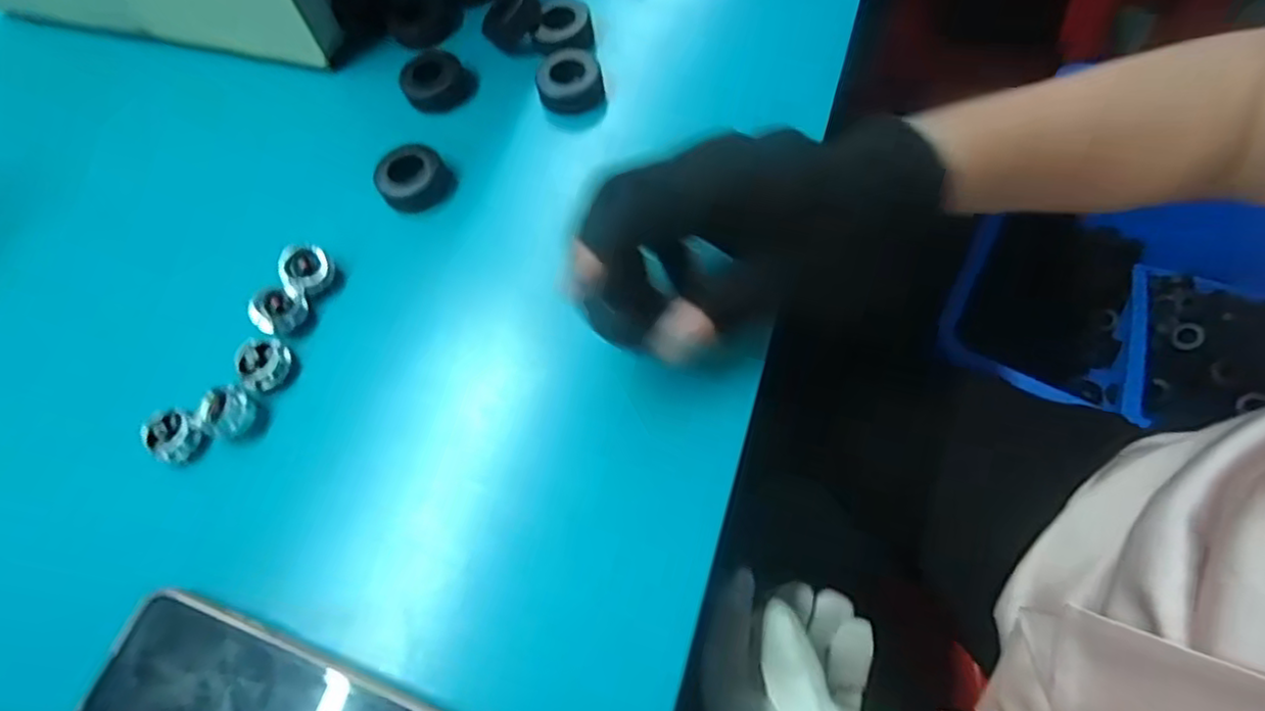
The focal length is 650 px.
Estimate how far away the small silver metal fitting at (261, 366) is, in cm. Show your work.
Endpoints: (234, 364), (295, 364)
Actual size ≈ 3.0 cm
Size in the image = 295 - 234 = 61 px
Distance = focal length * actual size / size in the image = 650 * 3.0 / 61 = 32.0 cm
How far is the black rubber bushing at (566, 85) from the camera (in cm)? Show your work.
Endpoints: (535, 81), (603, 81)
Actual size ≈ 3.9 cm
Size in the image = 603 - 535 = 68 px
Distance = focal length * actual size / size in the image = 650 * 3.9 / 68 = 37.3 cm
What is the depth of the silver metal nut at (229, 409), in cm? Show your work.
Endpoints: (196, 412), (261, 412)
Actual size ≈ 3.1 cm
Size in the image = 261 - 196 = 65 px
Distance = focal length * actual size / size in the image = 650 * 3.1 / 65 = 31.0 cm
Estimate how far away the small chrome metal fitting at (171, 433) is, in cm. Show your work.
Endpoints: (153, 414), (193, 460)
Actual size ≈ 2.9 cm
Size in the image = sqrt((193 - 153)^2 + (460 - 414)^2) = 61 px
Distance = focal length * actual size / size in the image = 650 * 2.9 / 61 = 30.9 cm
